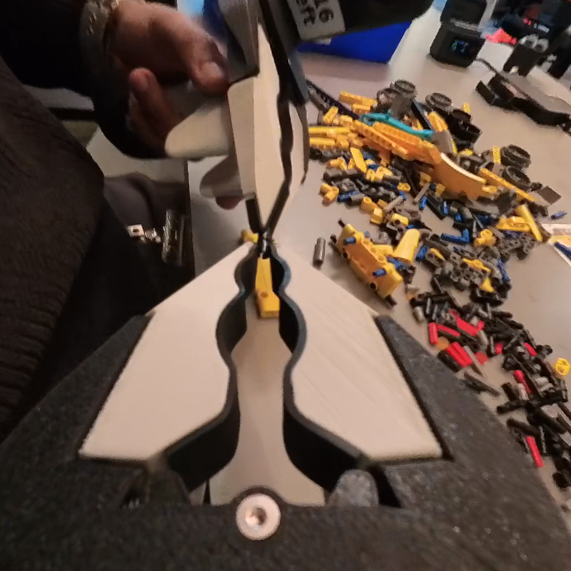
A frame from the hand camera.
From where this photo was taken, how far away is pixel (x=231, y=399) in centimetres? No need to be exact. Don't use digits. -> Seven centimetres
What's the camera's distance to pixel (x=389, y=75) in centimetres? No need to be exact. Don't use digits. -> Fifty-seven centimetres
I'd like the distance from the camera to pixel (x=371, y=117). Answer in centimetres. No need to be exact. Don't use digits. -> Forty-one centimetres
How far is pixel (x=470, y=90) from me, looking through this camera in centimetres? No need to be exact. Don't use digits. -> Sixty-two centimetres
